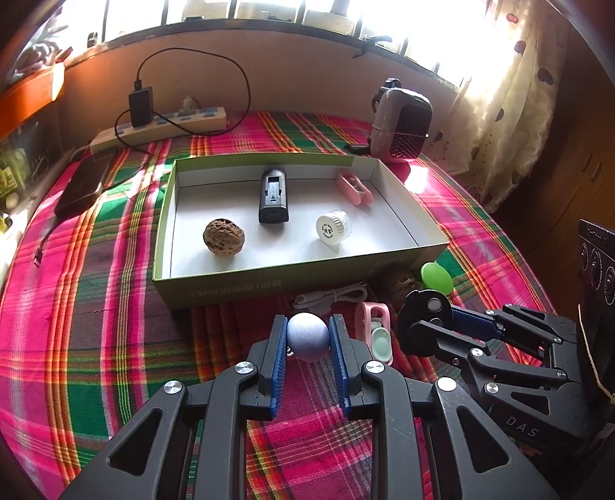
Looking at the picture, what's the actual width of the white round cap at pixel <334, 226>?
[A] 1 inch
[B] 2 inches
Answer: [A]
Quick check: how far is the white round cap at pixel <334, 226> from the walnut at pixel <223, 237>?
[A] 2 inches
[B] 7 inches
[C] 3 inches
[D] 1 inch
Answer: [C]
Of the green box and the walnut at pixel <223, 237>, which is a longer way from the camera?
[A] the green box
[B] the walnut
Answer: [A]
